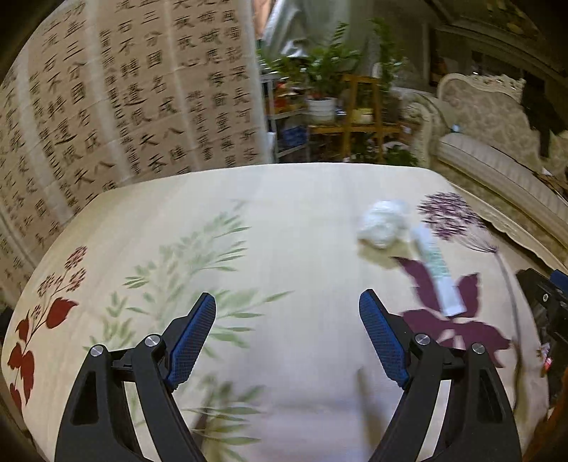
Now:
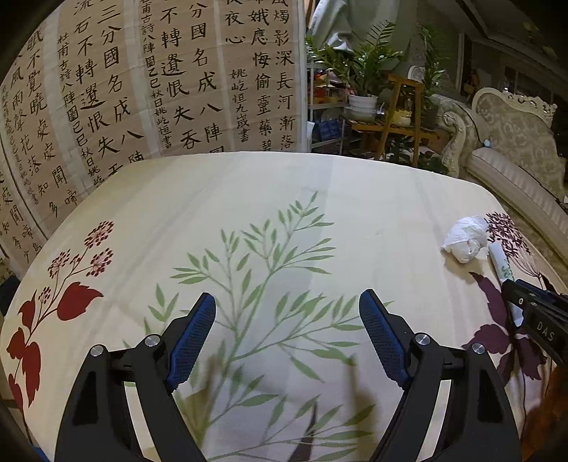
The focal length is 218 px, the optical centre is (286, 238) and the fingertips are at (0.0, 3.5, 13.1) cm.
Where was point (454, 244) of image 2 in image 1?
[364, 230]
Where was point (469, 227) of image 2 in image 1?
[378, 211]
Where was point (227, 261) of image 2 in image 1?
[161, 268]
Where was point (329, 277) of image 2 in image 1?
[236, 274]
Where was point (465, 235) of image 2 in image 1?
[376, 220]
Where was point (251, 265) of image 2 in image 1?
[177, 270]
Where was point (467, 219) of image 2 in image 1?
[382, 203]
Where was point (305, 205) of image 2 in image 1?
[228, 215]
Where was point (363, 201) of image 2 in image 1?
[282, 203]
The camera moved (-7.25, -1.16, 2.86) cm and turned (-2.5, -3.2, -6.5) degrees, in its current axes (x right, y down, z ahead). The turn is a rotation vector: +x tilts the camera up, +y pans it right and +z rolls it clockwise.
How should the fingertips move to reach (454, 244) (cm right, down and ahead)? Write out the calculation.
In image 1: (364, 230)
Lens distortion: too large to triangulate
Depth ≈ 15.8 cm
Right of the camera ≈ 15.5 cm
Down from the camera ≈ 0.5 cm
Offset = (right, down, depth) − fingertips = (15.5, 0.5, 15.8) − (0.0, 3.5, 13.1) = (15.5, -3.0, 2.7) cm
Between the fingers? no
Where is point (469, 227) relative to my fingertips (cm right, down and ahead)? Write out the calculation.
In image 1: (378, 211)
Lens distortion: too large to triangulate
Depth ≈ 15.2 cm
Right of the camera ≈ 17.2 cm
Down from the camera ≈ -1.0 cm
Offset = (right, down, depth) − fingertips = (17.2, -1.0, 15.2) − (0.0, 3.5, 13.1) = (17.2, -4.5, 2.1) cm
Between the fingers? no
